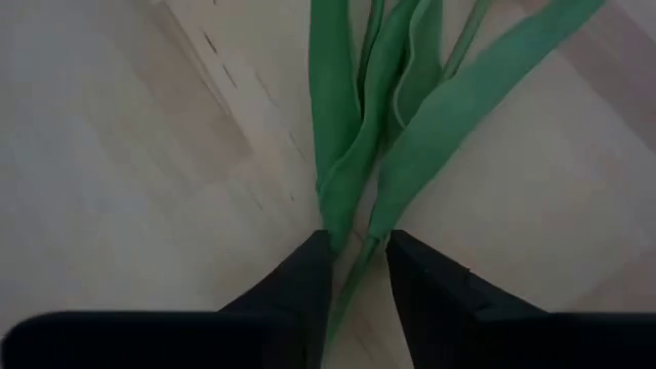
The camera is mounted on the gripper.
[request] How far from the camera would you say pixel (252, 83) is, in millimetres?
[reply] 124 mm
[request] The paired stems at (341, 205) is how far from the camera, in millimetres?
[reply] 108 mm
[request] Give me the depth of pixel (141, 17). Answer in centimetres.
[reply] 13.1 cm
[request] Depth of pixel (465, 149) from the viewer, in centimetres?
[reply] 11.2 cm
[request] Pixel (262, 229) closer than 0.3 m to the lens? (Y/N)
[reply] Y
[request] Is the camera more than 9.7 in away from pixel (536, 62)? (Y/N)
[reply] N
